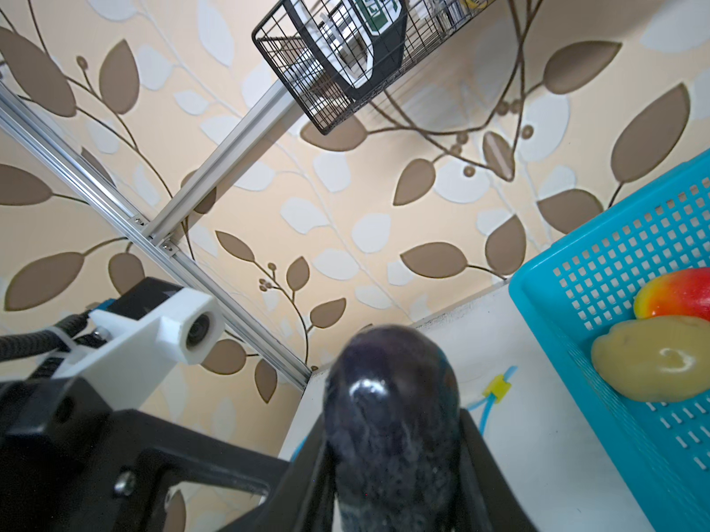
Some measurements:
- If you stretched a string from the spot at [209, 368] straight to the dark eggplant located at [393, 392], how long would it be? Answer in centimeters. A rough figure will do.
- approx. 65 centimeters
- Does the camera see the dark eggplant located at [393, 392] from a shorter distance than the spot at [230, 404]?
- yes
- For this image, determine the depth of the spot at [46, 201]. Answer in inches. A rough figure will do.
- approx. 22 inches
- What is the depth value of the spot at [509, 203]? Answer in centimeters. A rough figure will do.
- approx. 43 centimeters
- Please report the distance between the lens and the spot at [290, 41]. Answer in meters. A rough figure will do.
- approx. 0.26 meters
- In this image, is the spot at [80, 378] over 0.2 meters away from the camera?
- no
